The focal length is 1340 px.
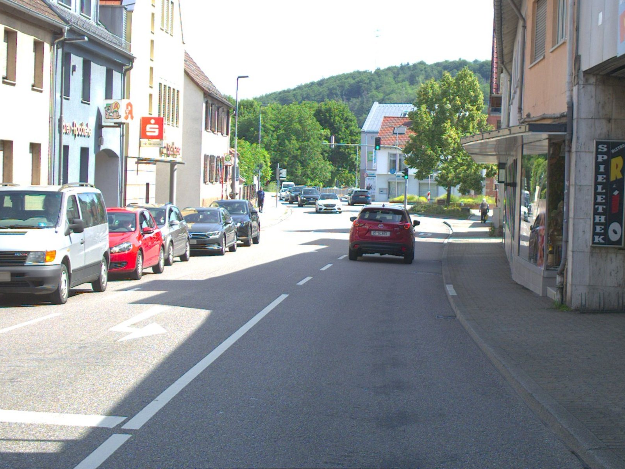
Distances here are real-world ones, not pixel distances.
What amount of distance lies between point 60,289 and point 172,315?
99.1 inches

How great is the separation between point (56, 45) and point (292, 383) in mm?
24938

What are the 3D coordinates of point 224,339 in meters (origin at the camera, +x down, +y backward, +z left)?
(1.22, -15.56, 1.02)

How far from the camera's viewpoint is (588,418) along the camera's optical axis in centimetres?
1008

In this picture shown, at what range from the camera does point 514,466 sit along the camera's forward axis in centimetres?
848

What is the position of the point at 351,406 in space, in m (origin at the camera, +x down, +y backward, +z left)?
(1.38, -10.81, -0.32)

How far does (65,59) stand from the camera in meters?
36.1

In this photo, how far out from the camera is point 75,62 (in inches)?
1408

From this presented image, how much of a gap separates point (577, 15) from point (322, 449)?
17607 millimetres

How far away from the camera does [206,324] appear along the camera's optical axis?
17.7 meters

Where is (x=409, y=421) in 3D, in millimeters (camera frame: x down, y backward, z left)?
(1406, -10176, -737)

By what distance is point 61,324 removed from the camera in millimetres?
16969

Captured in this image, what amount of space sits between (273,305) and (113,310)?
291 centimetres

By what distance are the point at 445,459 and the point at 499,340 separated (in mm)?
8052

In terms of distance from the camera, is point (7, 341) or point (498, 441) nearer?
point (498, 441)

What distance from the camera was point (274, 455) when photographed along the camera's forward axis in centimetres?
851

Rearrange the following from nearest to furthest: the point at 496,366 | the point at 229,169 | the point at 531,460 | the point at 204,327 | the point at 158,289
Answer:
the point at 531,460
the point at 496,366
the point at 204,327
the point at 158,289
the point at 229,169

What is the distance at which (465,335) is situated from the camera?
1828cm

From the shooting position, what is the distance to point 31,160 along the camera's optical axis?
32.1m

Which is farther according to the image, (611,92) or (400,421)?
(611,92)

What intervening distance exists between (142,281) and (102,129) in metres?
15.1

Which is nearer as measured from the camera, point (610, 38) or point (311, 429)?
point (311, 429)

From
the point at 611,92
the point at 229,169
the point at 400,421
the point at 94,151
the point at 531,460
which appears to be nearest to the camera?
the point at 531,460
